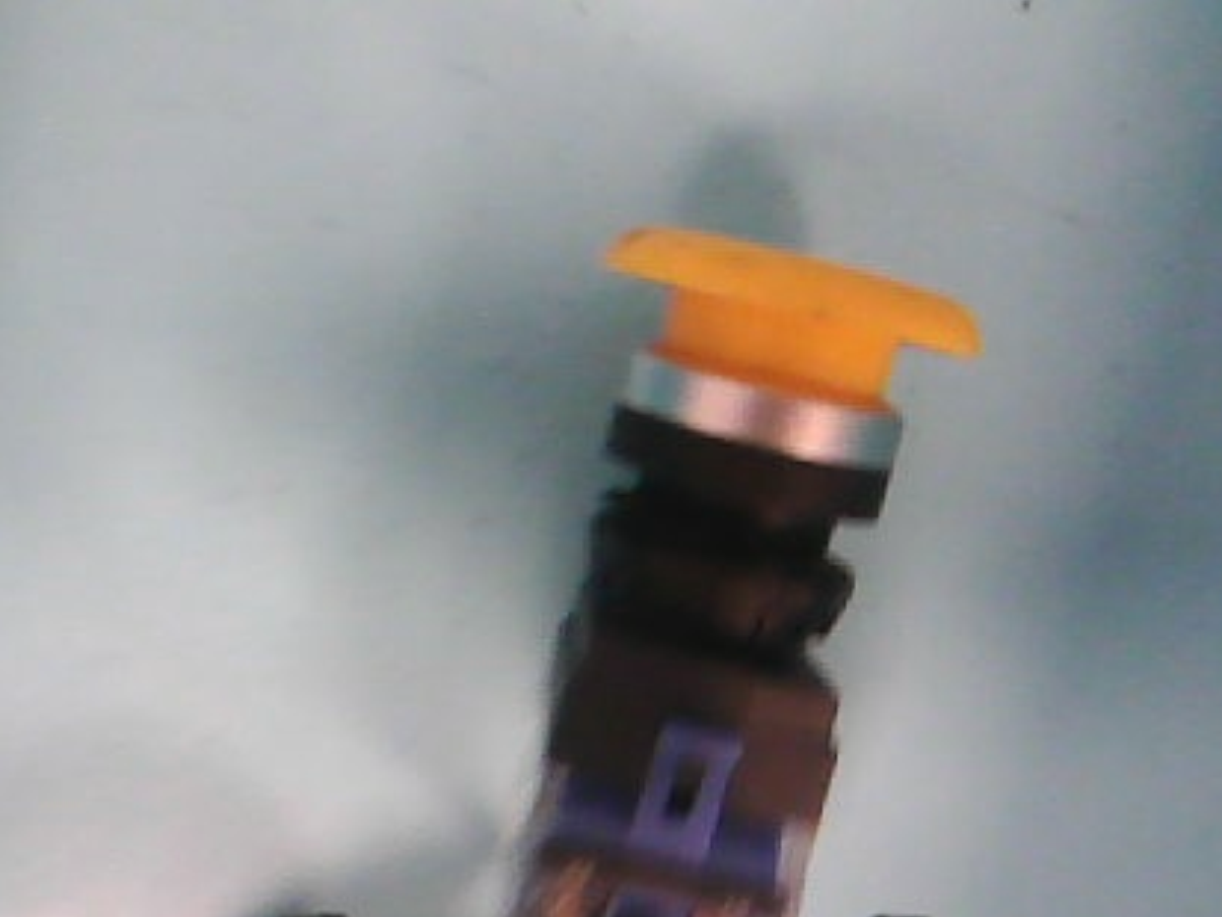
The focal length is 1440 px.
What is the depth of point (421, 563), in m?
0.187
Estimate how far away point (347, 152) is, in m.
0.177
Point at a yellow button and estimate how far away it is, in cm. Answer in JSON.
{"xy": [779, 320], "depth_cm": 13.7}
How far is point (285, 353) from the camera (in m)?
0.182
